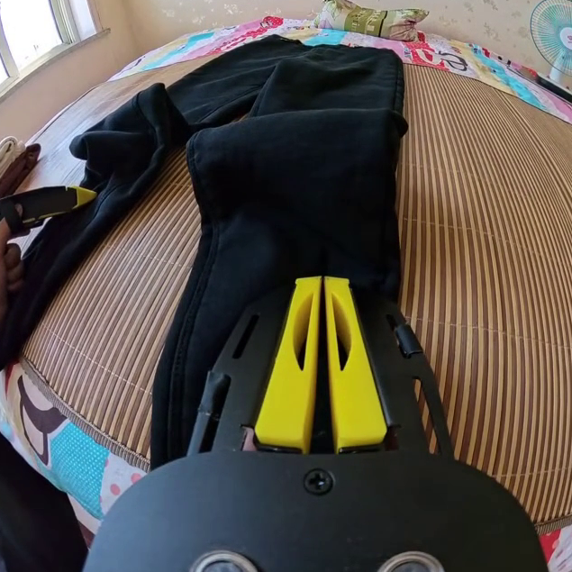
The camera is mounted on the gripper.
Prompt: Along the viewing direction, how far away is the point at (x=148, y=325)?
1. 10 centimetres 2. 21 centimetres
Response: 2.

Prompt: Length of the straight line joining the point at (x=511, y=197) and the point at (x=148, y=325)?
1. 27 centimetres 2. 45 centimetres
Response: 2.

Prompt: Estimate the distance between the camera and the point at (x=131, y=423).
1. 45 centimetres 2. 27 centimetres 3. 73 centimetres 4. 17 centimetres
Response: 4.

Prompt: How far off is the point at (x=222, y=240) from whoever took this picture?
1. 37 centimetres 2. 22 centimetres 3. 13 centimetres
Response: 2.

